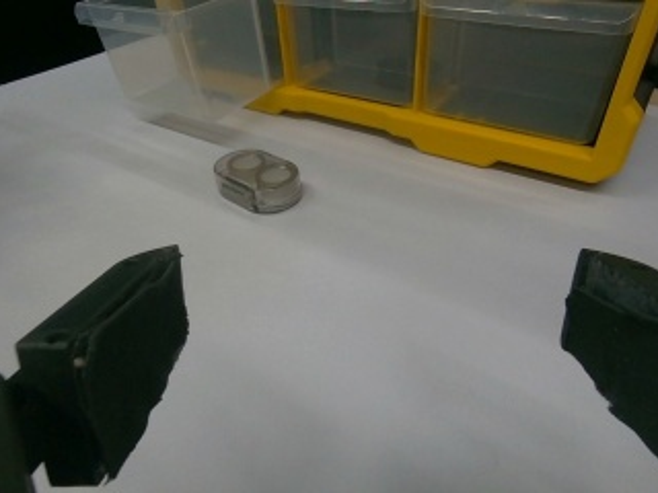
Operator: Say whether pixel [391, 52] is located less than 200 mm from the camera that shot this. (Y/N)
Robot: N.
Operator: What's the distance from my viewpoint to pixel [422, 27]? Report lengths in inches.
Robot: 11.3 in.
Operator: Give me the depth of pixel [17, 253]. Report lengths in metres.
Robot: 0.273 m.
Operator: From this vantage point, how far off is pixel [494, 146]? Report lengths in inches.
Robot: 11.5 in.
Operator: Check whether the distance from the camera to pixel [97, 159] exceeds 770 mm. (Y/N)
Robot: N.
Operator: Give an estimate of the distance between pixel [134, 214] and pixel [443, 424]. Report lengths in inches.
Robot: 9.1 in.
